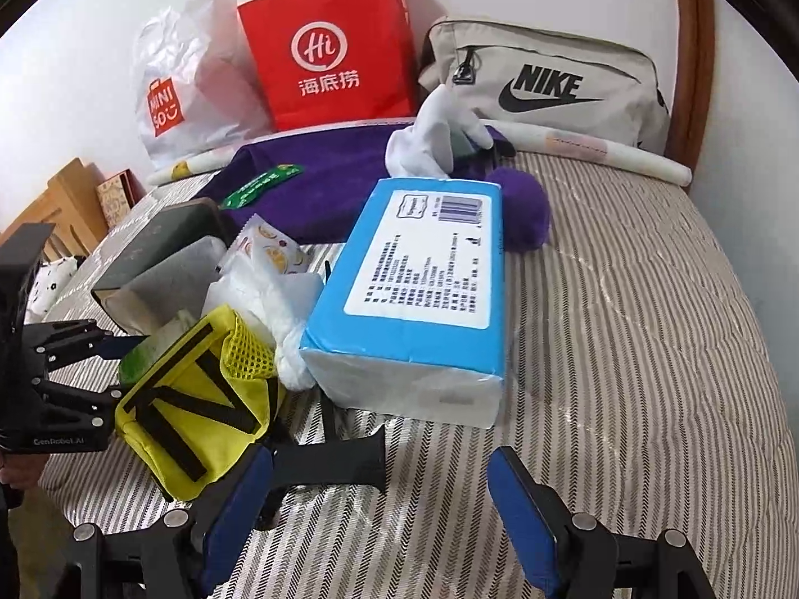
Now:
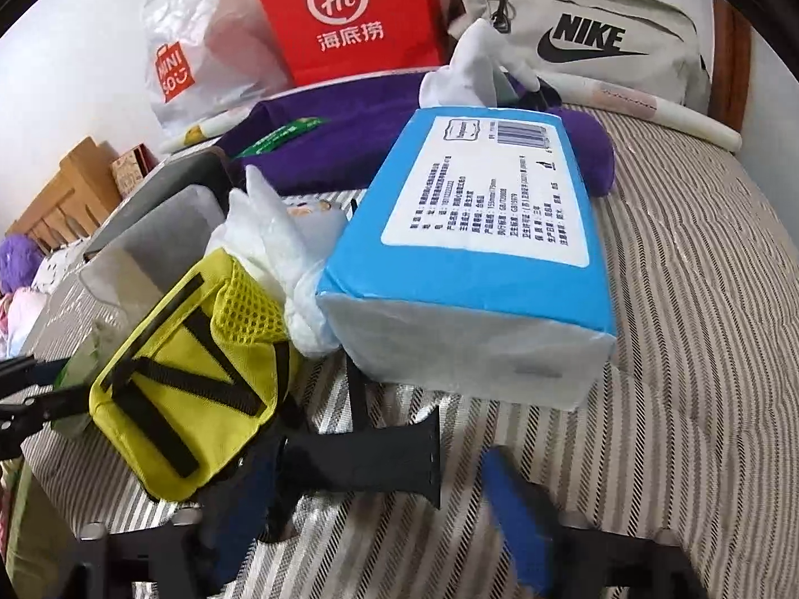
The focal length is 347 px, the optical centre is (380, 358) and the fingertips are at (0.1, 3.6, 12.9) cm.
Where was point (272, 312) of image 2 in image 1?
[266, 355]
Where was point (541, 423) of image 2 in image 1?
[464, 438]
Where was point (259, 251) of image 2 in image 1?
[257, 307]
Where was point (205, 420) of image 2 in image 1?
[212, 436]
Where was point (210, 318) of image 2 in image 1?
[218, 359]
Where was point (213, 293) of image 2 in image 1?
[220, 339]
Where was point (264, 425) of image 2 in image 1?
[259, 439]
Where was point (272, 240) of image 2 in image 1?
[270, 304]
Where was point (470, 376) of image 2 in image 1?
[410, 404]
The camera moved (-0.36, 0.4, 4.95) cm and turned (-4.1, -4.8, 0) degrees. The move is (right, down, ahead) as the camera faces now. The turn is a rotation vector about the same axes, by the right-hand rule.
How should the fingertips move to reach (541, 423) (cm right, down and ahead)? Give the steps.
In image 1: (464, 438)
Lens distortion: too large to triangulate
Estimated depth: about 12.2 cm
Right of the camera: about 6.2 cm
Down from the camera: about 2.5 cm
Offset = (right, down, depth) - fingertips = (6.2, 2.5, 12.2) - (0.1, 3.6, 12.9) = (6.1, -1.1, -0.7) cm
If I closed now, would that point be between the fingertips? no
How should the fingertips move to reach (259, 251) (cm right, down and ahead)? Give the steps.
In image 1: (257, 307)
Lens distortion: too large to triangulate
Estimated depth: about 12.3 cm
Right of the camera: about -4.7 cm
Down from the camera: about -4.1 cm
Offset = (right, down, depth) - fingertips = (-4.7, -4.1, 12.3) - (0.1, 3.6, 12.9) = (-4.8, -7.7, -0.6) cm
If I closed now, would that point be between the fingertips? no
